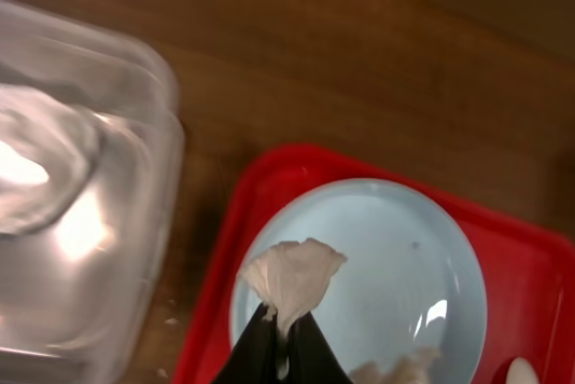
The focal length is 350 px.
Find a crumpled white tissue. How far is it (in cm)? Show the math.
Pixel: (291, 274)
Opposite edges: (265, 250), (319, 303)
Size in pixels = √((319 − 265)² + (303 − 250)²) = 76 px
Real size ≈ 2.1 cm
Depth = focal length × real size ÷ size in pixels = 350 × 2.1 ÷ 76 = 9.7 cm
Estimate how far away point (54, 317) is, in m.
0.22
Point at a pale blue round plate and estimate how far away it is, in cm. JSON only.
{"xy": [393, 282], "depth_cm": 26.4}
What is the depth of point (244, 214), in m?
0.25
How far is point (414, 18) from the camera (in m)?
0.29
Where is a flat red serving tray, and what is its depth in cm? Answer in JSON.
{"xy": [544, 269], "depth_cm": 29.1}
